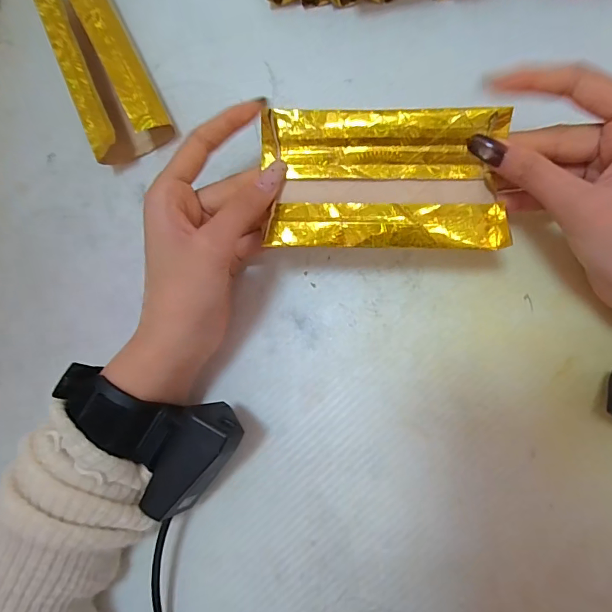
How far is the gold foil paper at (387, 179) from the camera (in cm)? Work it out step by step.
Opposite edges: (260, 132), (509, 132)
Real span ≈ 13.6 cm
Span in the image = 509 − 260 = 249 px
Focal length ≈ 420 px
Depth = focal length × real span ÷ span in the image = 420 × 13.6 ÷ 249 = 22.9 cm
